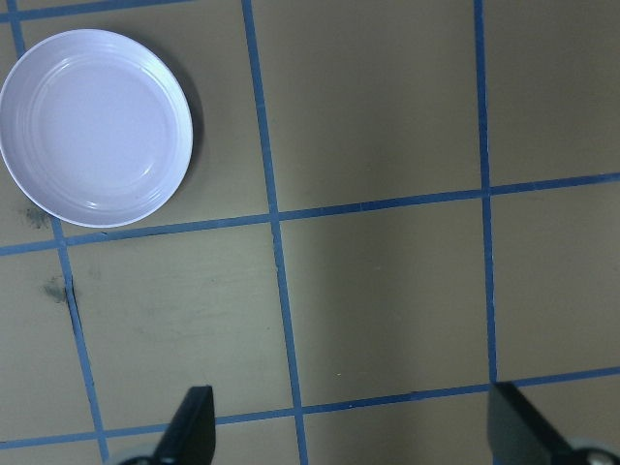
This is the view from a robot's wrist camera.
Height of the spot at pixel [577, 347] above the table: 0.00 m.
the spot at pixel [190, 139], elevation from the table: 0.02 m.
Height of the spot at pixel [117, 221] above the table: 0.02 m.
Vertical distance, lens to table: 0.50 m.
